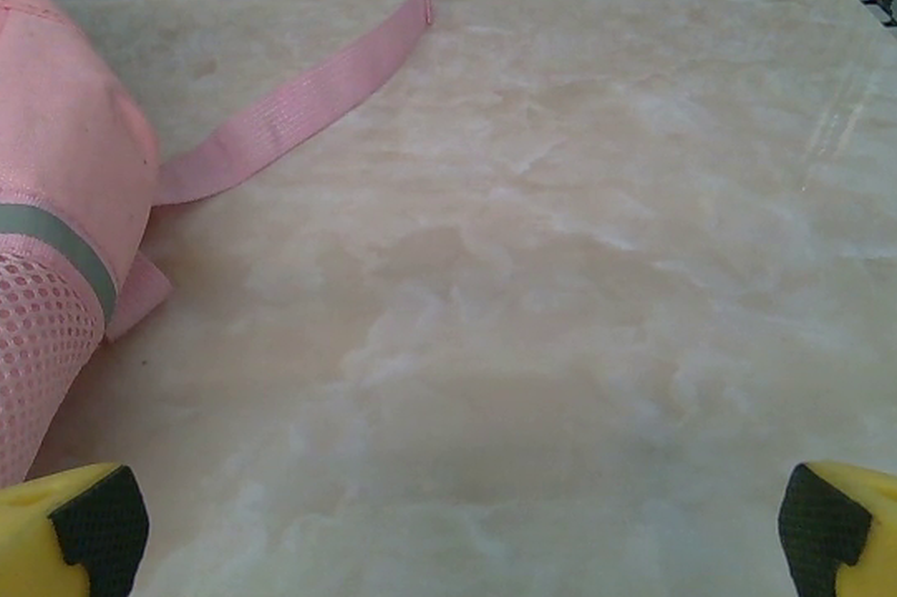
- the bag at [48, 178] left-right relation to gripper: left
- TCP advance needed to reach the bag: 9 centimeters
